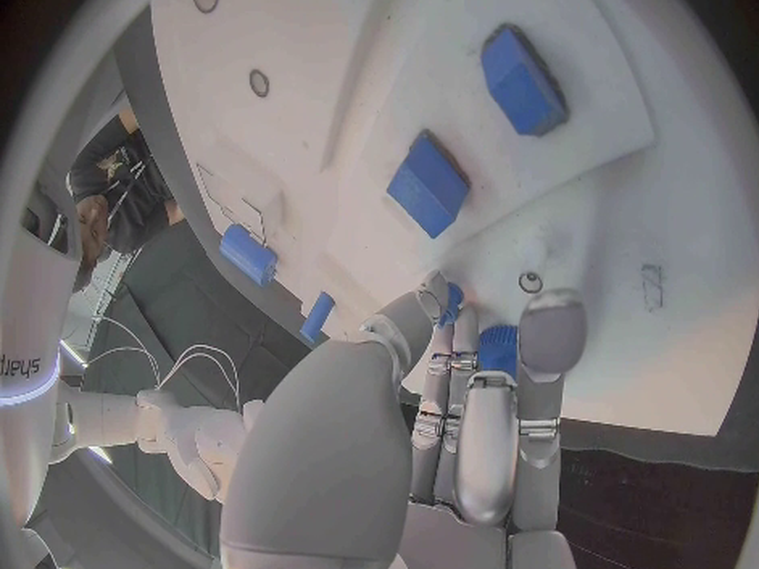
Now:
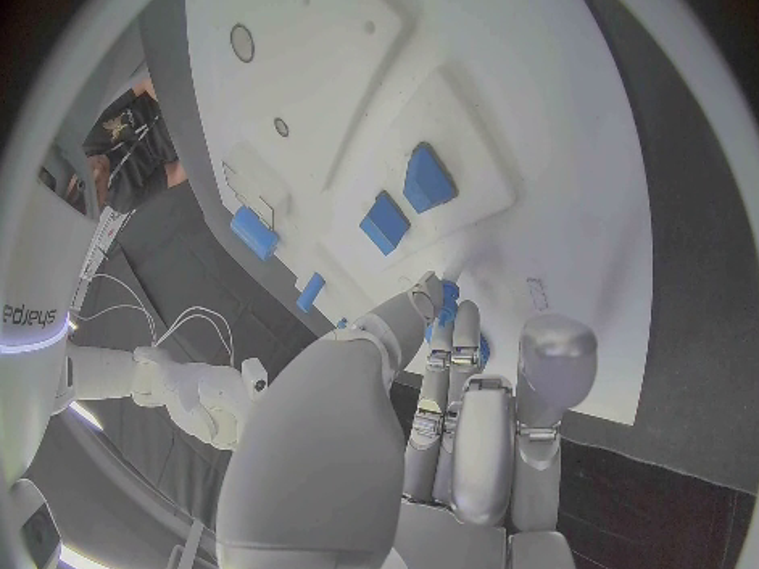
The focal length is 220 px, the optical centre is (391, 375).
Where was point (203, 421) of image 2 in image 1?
[203, 476]
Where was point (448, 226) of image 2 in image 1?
[543, 180]
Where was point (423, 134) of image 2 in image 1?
[502, 13]
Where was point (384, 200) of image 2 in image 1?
[426, 146]
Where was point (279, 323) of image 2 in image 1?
[291, 354]
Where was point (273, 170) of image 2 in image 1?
[256, 160]
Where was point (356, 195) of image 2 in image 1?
[375, 156]
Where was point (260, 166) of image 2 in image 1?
[240, 159]
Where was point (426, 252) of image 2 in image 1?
[488, 235]
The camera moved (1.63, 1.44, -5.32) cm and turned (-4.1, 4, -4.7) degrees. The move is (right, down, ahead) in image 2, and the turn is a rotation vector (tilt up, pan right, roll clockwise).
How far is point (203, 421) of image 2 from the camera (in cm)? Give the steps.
In image 1: (203, 476)
Lens distortion: too large to triangulate
Depth ≈ 24.4 cm
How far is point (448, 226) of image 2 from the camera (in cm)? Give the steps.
In image 1: (543, 180)
Lens distortion: too large to triangulate
Depth ≈ 9.9 cm
